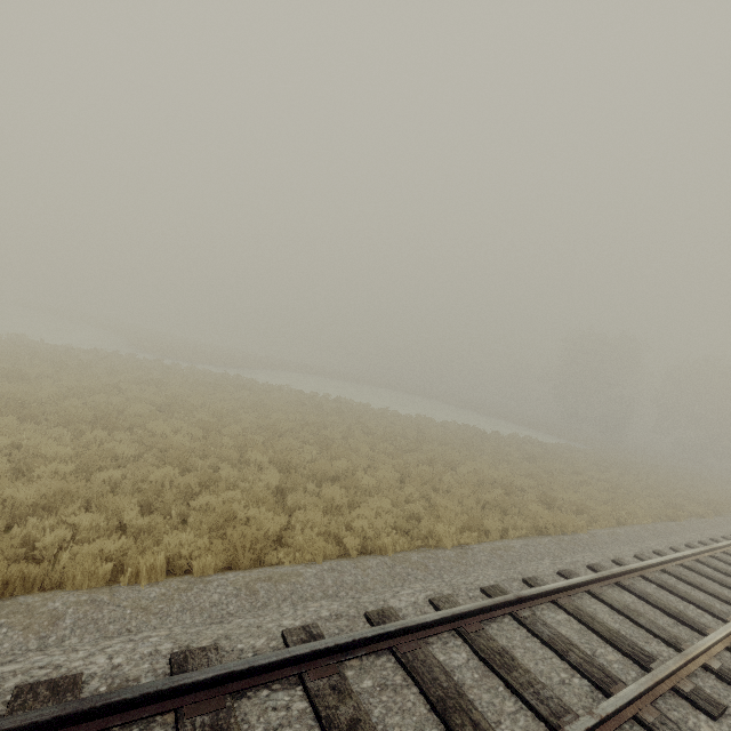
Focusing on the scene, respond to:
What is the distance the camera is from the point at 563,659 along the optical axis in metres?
4.55

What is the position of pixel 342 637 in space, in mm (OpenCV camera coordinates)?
(-243, 2828, 3795)

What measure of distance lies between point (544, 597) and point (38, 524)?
7909 millimetres

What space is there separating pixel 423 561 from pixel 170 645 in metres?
4.18

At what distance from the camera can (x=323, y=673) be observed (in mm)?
3527

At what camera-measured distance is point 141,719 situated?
2779 millimetres

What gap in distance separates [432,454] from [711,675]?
34.9 ft

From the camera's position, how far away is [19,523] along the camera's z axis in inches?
224

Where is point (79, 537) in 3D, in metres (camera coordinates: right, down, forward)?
(-4.21, 2.53, 5.38)

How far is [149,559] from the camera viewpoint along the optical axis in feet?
15.5

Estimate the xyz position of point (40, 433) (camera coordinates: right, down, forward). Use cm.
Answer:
(-778, 163, 875)

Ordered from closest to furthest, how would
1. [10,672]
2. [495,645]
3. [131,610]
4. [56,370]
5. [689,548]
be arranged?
[10,672], [131,610], [495,645], [689,548], [56,370]

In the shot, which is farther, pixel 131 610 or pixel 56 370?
pixel 56 370

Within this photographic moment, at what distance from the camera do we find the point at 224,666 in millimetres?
3176

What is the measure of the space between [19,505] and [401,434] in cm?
1495

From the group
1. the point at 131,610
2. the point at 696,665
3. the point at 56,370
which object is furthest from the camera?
the point at 56,370

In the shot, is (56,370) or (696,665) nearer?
(696,665)

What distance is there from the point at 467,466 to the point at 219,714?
44.4 feet

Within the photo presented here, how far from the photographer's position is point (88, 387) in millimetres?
12844

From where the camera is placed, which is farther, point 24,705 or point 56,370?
point 56,370

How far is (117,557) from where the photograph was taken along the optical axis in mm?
5262

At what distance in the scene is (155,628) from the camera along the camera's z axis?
12.6 feet
